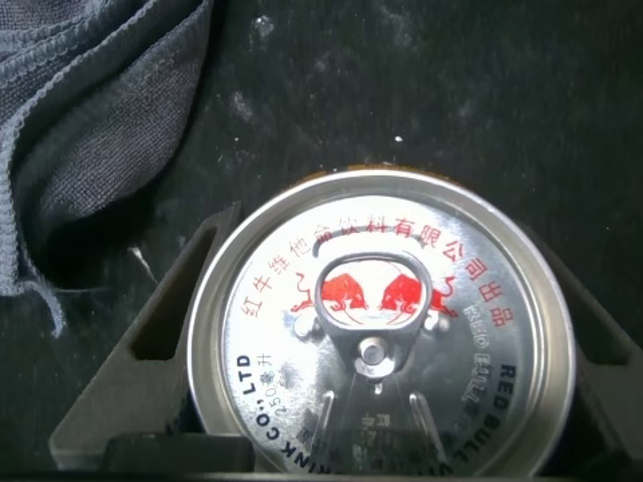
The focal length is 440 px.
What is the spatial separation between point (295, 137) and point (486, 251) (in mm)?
95

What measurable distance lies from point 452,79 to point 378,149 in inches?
1.31

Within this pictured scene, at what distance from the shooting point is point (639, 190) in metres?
0.137

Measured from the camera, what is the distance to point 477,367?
73mm

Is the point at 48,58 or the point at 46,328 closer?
the point at 48,58

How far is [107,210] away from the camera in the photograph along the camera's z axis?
0.540 feet

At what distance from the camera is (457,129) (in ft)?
0.476

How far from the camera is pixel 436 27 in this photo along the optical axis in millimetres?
145

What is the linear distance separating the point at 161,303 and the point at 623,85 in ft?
0.498

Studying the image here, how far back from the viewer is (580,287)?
0.090 meters

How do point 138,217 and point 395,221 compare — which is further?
point 138,217

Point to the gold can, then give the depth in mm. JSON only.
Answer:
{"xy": [371, 340], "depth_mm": 73}

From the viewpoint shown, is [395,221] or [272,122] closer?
[395,221]

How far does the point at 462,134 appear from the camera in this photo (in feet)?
0.475

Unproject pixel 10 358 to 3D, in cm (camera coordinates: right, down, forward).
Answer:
(-12.5, 4.7, 17.4)

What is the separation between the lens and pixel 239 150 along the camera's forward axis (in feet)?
0.514

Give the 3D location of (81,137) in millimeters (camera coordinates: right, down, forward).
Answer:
(-75, -33, 137)

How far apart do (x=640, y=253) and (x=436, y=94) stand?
0.085 metres
